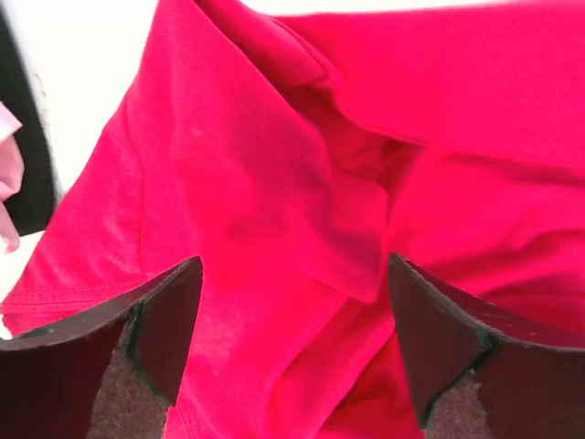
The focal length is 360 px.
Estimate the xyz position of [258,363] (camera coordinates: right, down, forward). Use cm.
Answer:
(-2.1, 7.7, 19.4)

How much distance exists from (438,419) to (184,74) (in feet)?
0.517

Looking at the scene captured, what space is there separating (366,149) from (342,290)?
6.9cm

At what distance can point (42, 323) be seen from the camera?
0.214m

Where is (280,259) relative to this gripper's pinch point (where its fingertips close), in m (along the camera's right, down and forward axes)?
(-0.007, 0.001, 0.031)

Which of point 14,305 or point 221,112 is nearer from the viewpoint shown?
point 221,112

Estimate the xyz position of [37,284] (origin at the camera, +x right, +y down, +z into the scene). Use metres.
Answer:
(-0.156, 0.038, 0.212)

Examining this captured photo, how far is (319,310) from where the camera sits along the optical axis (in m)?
0.183

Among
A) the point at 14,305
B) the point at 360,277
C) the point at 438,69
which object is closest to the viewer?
the point at 438,69

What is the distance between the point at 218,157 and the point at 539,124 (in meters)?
0.138

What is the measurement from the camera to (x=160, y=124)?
0.171m

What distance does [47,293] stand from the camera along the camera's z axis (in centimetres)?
21.1

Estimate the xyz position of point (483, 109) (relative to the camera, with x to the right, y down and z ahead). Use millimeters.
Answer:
(78, -47, 150)

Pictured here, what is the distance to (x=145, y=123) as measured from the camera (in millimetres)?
174

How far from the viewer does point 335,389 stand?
0.184 metres

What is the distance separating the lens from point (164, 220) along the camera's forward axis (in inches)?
7.48

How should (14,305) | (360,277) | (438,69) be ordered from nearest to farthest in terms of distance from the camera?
(438,69), (360,277), (14,305)

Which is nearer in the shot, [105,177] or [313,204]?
[313,204]

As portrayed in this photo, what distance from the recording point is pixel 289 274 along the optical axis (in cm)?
18.5

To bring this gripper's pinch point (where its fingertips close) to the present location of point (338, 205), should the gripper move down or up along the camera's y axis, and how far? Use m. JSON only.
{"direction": "up", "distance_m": 0.026}

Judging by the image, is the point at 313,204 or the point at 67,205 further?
the point at 67,205

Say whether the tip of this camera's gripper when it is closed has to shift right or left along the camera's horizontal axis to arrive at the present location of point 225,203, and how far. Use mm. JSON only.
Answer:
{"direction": "left", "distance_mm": 32}

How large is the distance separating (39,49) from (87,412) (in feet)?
0.672

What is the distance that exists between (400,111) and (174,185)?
112 mm

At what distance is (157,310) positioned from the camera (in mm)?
102

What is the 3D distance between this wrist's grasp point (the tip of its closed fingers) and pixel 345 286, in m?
0.037

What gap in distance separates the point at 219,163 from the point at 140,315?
3.41 inches
